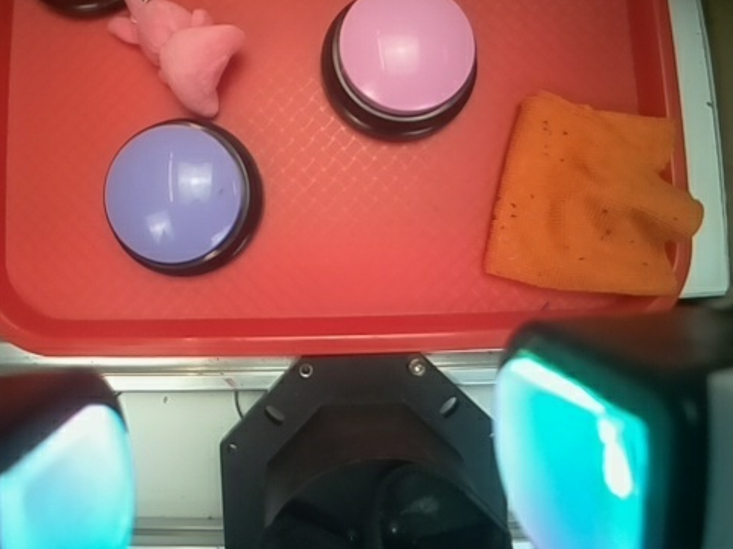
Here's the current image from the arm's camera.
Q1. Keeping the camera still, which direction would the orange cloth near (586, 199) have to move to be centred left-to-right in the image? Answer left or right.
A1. Left.

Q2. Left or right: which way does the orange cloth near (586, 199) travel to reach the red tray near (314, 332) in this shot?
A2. Left.

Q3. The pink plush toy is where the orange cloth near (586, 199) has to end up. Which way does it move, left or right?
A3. Left.

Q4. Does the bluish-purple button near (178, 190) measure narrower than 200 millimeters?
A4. Yep.

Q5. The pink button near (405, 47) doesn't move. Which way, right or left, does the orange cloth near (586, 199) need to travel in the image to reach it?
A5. Left.

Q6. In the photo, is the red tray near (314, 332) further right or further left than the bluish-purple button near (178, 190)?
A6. Right.

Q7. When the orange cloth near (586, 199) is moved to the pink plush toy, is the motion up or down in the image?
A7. Up.

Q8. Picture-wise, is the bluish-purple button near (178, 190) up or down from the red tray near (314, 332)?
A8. Up.

